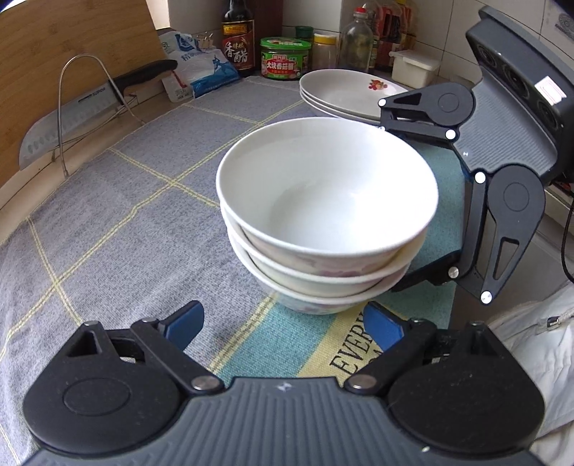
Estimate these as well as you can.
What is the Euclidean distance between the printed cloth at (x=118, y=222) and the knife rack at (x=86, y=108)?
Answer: 21.3 centimetres.
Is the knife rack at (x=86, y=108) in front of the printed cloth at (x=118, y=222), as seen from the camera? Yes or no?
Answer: No.
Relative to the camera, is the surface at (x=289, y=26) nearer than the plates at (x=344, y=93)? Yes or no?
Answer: No.
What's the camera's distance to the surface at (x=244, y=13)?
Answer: 37.7 centimetres.
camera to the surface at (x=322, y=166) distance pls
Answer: 16.9 centimetres.
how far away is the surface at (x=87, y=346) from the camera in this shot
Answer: 7.0 centimetres.
